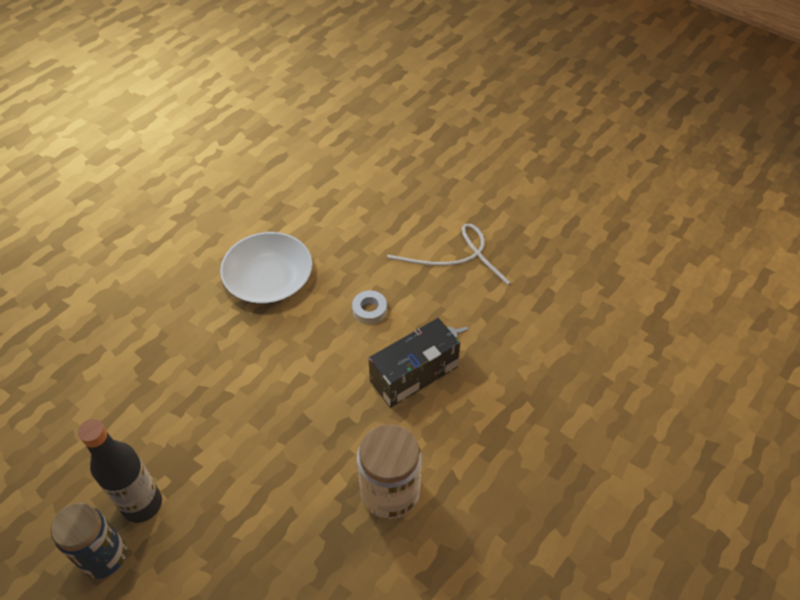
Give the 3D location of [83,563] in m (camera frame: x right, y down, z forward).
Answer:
(-0.412, 0.343, 1.003)

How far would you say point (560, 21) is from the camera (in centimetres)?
184.0

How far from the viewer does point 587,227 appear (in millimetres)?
1446

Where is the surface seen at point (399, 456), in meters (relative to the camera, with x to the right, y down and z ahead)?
(-0.001, 0.207, 1.021)

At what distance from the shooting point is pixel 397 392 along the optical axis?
1.192m

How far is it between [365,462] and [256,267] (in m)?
0.505

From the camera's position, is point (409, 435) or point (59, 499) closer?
point (409, 435)

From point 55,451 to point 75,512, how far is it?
0.219 m

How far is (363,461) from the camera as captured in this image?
1017 mm

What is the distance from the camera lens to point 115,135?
1.600 metres

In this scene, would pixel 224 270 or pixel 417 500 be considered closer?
pixel 417 500

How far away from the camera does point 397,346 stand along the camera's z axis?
1.198m

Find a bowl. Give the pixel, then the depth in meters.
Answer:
[266,267], 1.384 meters

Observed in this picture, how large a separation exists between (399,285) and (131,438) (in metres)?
0.509

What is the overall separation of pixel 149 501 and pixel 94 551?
0.108 meters

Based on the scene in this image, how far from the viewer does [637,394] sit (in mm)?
1232

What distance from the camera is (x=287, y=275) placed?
137.3 cm

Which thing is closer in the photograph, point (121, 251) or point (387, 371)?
point (387, 371)
